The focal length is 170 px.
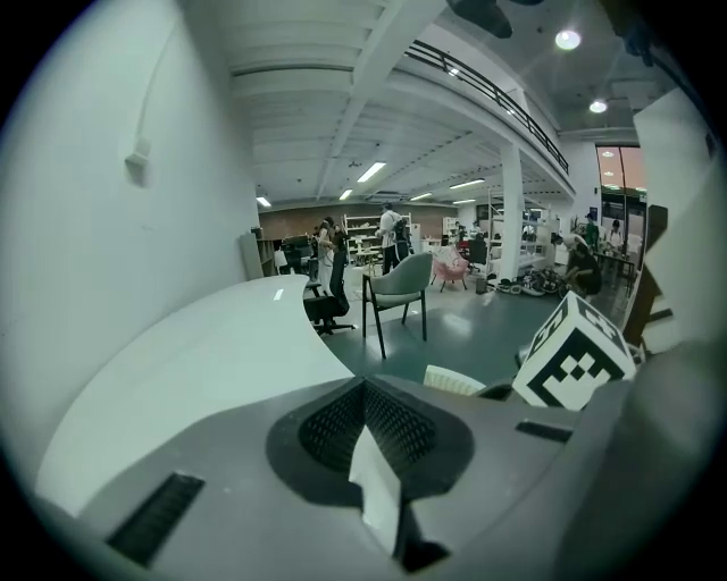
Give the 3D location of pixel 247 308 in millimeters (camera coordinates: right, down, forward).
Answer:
(-333, 45, 443)

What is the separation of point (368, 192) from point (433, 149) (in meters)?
2.378

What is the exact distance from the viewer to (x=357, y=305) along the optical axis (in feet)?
9.091

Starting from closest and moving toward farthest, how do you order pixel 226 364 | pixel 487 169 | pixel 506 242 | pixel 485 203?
pixel 226 364 < pixel 506 242 < pixel 487 169 < pixel 485 203

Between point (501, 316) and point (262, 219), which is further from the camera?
point (262, 219)

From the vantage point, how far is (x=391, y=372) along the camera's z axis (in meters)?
1.129

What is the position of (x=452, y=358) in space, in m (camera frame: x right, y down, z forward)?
(0.709, 0.512, 1.200)

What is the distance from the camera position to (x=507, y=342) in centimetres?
126.1

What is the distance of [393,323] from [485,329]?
95.6 centimetres

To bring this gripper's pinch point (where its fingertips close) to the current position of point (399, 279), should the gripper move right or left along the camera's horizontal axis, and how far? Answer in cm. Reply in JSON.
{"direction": "right", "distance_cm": 22.8}

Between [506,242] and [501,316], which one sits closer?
[501,316]

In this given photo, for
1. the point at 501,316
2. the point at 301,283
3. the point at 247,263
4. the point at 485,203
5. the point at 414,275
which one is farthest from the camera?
the point at 485,203

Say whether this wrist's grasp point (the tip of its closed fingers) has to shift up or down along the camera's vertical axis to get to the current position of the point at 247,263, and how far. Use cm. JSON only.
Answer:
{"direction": "up", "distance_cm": 29.8}

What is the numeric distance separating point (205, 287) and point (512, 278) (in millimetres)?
3707

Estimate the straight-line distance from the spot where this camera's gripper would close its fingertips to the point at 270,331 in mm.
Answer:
283

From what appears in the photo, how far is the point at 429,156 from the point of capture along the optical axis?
295.2 centimetres

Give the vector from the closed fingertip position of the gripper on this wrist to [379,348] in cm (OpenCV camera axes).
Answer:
(14.4, 42.2, 128.5)

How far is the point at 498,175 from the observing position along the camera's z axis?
3.317 m

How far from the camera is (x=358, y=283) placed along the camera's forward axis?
4.057m

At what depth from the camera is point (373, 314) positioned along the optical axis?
2.174 metres

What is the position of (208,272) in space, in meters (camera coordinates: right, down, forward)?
(-0.829, -0.107, 0.743)

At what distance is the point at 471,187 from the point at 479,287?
329.8 centimetres

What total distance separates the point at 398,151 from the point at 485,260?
10.473 feet

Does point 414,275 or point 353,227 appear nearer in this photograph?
point 414,275

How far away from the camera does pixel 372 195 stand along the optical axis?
4743mm

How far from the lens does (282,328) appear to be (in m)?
0.329

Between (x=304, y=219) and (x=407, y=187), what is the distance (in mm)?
3356
